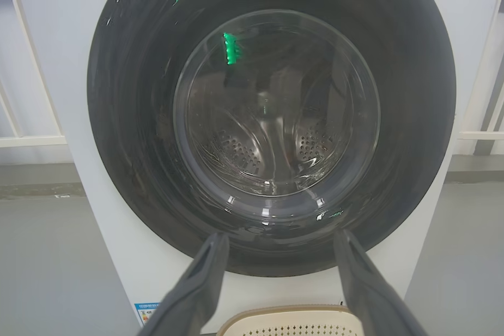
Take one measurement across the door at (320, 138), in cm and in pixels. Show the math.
Real span ≈ 46.3 cm
Edges: (95, 138), (449, 138)
Span in pixels = 449 - 95 = 354 px
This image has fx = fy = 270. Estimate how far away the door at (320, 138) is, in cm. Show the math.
Depth = focal length · real span / span in pixels = 270 · 46.3 / 354 = 35.3 cm
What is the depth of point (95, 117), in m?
0.33
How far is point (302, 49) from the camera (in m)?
0.36
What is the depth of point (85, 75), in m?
0.32
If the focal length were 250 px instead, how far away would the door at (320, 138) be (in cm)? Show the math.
Depth = focal length · real span / span in pixels = 250 · 46.3 / 354 = 32.7 cm
